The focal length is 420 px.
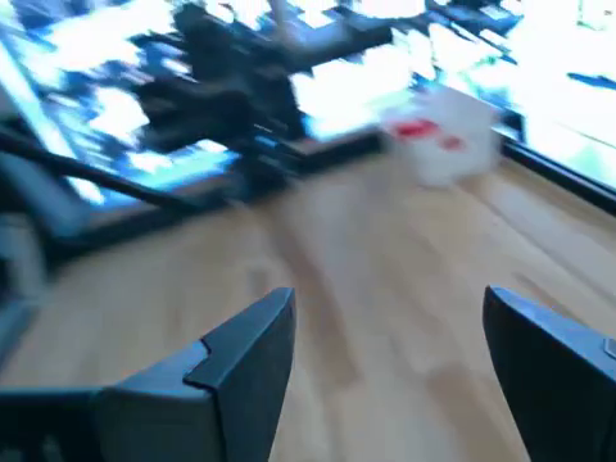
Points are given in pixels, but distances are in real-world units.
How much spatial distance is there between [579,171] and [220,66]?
18.87 inches

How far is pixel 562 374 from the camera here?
6.7 cm

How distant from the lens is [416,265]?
468mm

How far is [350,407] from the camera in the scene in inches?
13.45

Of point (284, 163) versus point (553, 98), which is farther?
point (553, 98)

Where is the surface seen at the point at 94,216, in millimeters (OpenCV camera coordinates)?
(-413, -29, 859)

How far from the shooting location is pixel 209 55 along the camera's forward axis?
1.795 ft

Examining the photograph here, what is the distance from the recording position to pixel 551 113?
276.2 cm

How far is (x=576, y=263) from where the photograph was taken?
39.2 cm

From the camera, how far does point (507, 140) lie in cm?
62.1

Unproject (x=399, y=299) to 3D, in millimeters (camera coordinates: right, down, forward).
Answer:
(97, 72, 431)

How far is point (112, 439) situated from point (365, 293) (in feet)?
1.395

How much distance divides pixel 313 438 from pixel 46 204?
62.1 centimetres

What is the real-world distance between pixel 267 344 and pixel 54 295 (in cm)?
70.3

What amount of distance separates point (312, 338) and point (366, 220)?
0.711 feet

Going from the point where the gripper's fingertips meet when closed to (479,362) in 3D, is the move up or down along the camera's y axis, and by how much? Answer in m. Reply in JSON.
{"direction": "down", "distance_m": 0.092}

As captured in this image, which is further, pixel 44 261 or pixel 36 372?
pixel 44 261

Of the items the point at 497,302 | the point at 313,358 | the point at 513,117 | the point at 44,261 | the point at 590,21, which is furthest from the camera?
the point at 590,21

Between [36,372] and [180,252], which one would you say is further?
[180,252]

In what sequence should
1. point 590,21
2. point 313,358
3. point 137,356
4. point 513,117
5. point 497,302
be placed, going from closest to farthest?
point 497,302
point 313,358
point 137,356
point 513,117
point 590,21

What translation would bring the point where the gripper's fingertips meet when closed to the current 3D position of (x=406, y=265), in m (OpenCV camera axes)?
(0.092, 0.020, 0.367)

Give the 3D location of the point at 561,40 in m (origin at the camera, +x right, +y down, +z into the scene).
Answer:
(2.277, -1.720, 3.497)

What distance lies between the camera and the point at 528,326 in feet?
0.256

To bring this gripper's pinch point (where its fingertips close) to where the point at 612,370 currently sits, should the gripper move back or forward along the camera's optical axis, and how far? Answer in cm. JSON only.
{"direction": "back", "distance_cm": 4.9}

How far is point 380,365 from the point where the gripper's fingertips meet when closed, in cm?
28.3

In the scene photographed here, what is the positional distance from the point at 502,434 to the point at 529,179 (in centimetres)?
37.9

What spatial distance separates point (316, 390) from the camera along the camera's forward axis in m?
0.367
